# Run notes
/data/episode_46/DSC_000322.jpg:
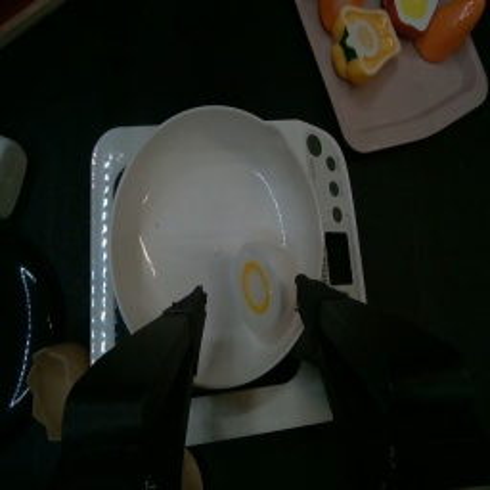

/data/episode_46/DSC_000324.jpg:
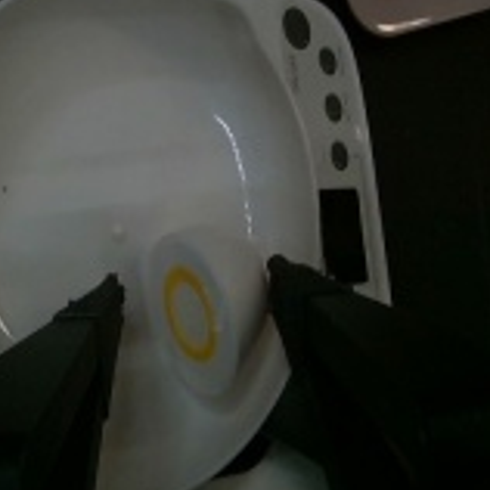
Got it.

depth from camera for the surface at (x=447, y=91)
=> about 23.1 centimetres
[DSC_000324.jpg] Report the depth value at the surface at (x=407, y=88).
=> about 22.6 centimetres
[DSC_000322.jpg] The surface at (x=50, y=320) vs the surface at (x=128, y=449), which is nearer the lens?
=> the surface at (x=128, y=449)
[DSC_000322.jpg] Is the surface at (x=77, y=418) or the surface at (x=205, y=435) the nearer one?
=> the surface at (x=77, y=418)
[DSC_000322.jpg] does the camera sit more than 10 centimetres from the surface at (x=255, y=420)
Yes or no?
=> yes
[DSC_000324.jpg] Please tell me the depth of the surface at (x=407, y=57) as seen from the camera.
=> about 22.8 centimetres
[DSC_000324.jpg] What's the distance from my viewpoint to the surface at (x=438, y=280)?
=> about 22.2 centimetres
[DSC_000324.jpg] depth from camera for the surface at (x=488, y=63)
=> about 23.9 centimetres
